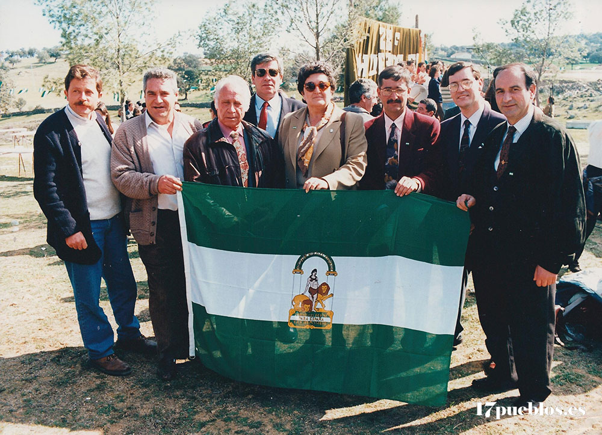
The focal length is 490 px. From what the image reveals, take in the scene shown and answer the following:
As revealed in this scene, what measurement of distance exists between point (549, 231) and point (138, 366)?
129 inches

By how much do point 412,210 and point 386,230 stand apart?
217mm

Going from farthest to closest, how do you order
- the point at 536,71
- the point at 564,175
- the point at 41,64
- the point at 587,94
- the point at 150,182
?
the point at 41,64, the point at 587,94, the point at 536,71, the point at 150,182, the point at 564,175

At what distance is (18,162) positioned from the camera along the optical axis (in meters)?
14.5

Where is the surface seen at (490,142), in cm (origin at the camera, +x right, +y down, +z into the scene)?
(133, -53, 348)

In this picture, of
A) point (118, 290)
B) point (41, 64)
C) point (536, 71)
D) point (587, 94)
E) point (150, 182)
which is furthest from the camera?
point (41, 64)

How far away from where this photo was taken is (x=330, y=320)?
345cm

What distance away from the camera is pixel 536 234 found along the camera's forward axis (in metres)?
3.18

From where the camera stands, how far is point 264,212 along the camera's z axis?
11.5ft

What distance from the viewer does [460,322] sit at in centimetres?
470

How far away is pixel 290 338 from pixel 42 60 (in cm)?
6838

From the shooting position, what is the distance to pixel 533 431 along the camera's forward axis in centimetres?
319

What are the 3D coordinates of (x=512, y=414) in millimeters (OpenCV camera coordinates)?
(1434, 1338, 3361)

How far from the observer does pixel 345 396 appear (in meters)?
3.62

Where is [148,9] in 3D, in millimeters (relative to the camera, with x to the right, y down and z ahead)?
(-4132, -5640, 13391)

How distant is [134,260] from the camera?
6809 mm

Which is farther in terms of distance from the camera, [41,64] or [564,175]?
[41,64]

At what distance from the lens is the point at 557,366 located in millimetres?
3953

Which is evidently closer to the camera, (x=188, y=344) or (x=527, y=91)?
(x=527, y=91)

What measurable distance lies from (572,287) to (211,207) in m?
3.44

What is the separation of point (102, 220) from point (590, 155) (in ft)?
18.7

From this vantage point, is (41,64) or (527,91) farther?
(41,64)

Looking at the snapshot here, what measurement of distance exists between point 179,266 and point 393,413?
193 cm
